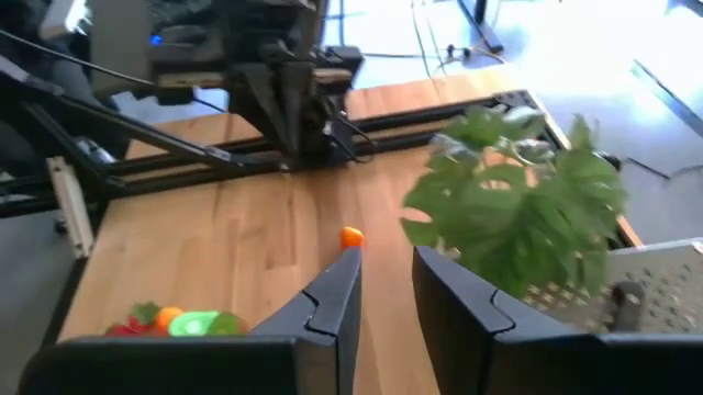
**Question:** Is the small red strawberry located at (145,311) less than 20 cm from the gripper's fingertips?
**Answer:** no

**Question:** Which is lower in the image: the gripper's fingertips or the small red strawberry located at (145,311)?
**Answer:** the small red strawberry located at (145,311)

